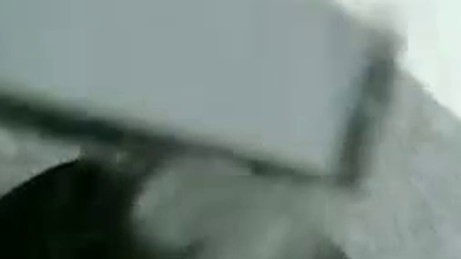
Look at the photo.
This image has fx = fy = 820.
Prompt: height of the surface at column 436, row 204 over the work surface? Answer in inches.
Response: It's 0.0 inches up.

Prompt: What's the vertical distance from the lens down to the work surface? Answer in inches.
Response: It's 6.6 inches up.

